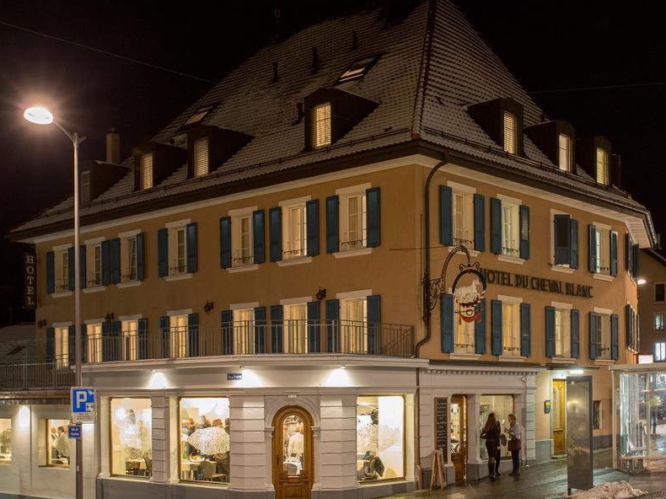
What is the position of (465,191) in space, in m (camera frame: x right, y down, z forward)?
(3.90, -1.70, 29.49)

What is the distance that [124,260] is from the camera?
3757cm

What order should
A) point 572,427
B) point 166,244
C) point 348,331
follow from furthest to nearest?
point 166,244
point 348,331
point 572,427

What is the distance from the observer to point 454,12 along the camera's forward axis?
35.6 m

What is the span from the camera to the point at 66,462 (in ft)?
110

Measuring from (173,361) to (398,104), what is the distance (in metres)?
10.1

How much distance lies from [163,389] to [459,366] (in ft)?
27.3

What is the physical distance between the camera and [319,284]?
98.2ft

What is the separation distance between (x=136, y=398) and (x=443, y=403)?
8787 mm

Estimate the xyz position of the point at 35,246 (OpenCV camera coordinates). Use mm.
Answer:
(-12484, -126, 42541)

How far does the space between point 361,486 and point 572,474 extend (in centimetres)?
554

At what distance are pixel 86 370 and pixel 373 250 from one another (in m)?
9.59

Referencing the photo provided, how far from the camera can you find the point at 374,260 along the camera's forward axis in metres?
28.5

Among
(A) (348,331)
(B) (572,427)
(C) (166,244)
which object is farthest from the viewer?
(C) (166,244)

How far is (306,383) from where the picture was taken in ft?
82.7

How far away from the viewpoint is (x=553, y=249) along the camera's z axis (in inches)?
1297

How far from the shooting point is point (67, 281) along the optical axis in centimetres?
4051

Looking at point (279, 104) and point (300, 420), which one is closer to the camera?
point (300, 420)

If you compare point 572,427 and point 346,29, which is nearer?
point 572,427

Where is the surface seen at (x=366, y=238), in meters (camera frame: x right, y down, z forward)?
(0.95, -0.33, 28.77)

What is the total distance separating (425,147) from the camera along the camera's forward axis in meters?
27.5

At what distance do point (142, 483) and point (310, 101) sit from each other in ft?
40.9

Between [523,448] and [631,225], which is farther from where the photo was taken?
[631,225]
